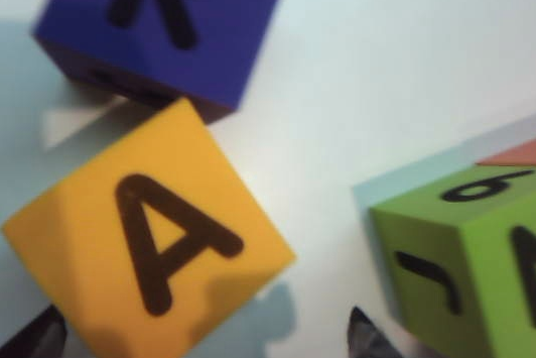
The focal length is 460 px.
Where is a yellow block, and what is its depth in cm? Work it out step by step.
Position in the image: (147, 239)
Opposite edges: (62, 311), (242, 184)
Span in pixels = sqrt((242 - 62)**2 + (311 - 184)**2) = 220 px
True span ~ 4.4 cm
Depth = focal length * true span / span in pixels = 460 * 4.4 / 220 = 9.2 cm
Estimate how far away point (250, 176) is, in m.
0.159
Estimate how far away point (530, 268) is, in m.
0.126
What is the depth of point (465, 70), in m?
0.183
